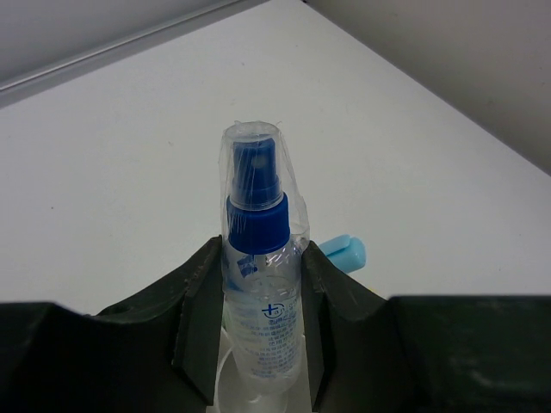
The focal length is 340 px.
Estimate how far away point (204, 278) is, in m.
0.101
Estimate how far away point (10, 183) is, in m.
0.315
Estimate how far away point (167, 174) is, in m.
0.358
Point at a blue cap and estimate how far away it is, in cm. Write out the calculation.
Position in the image: (345, 249)
Opposite edges: (337, 236), (352, 271)
Apparent size = √((352 − 337)² + (271 − 236)²) = 38 px
Physical size ≈ 2.2 cm
Distance from the camera = focal length × physical size / apparent size = 340 × 2.2 / 38 = 19.7 cm
